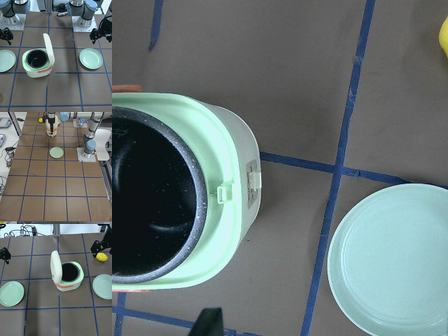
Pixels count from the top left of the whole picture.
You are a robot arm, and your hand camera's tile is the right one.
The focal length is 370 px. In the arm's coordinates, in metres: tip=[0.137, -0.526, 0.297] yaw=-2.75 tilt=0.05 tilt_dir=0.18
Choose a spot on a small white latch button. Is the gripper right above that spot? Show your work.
Small white latch button: pixel (253, 183)
Going straight down, the gripper lands at: (329, 206)
Error right in the picture ≈ -0.075 m
Error up in the picture ≈ 0.039 m
Picture right, in the arm's axes = (cos(yaw), sin(yaw)) = (cos(-2.75), sin(-2.75)) = (-0.924, -0.382)
Picture up, in the arm's axes = (-sin(yaw), cos(yaw)) = (0.382, -0.924)
Move = error right × picture right + error up × picture up = -0.075 × (-0.924, -0.382) + 0.039 × (0.382, -0.924) = (0.084, -0.007) m
New position = tip + move = (0.137, -0.526) + (0.084, -0.007) = (0.221, -0.533) m
Distance to move = √(0.084² + (-0.007)²) = 0.084 m
Lined up (within 0.02 m)? 0.084 ≥ 0.02, so no
